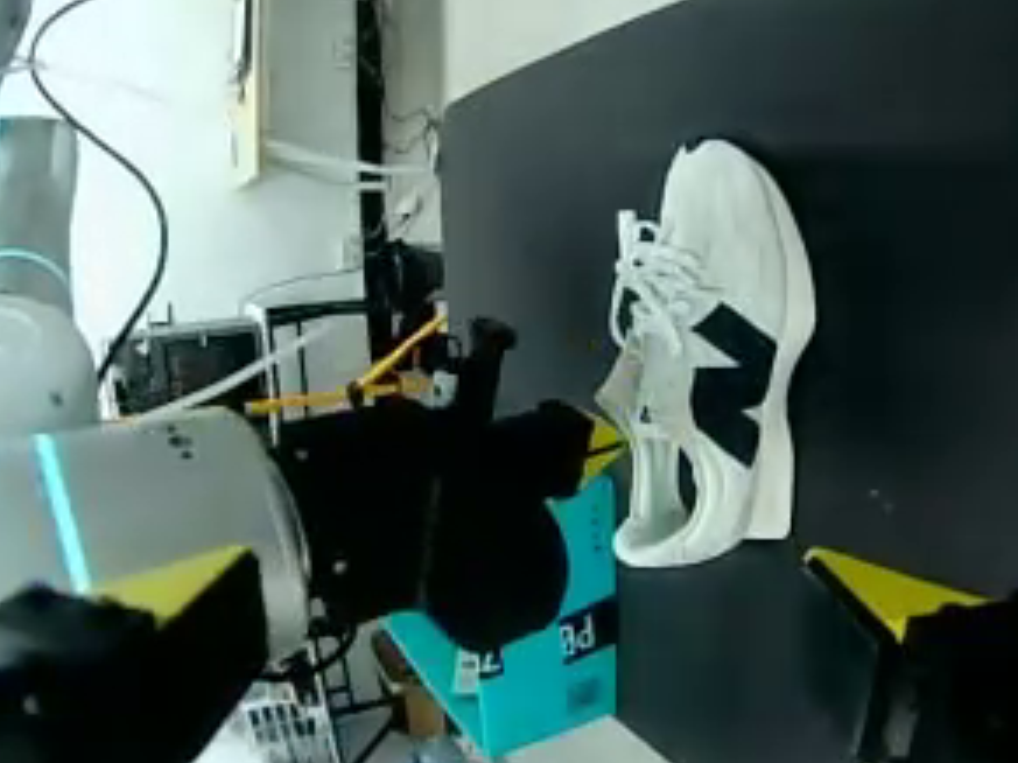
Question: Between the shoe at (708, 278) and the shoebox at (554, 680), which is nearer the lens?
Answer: The shoe.

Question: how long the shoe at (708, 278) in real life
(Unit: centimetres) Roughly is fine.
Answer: 28 centimetres.

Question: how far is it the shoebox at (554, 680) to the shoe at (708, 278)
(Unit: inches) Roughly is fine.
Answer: 18 inches.

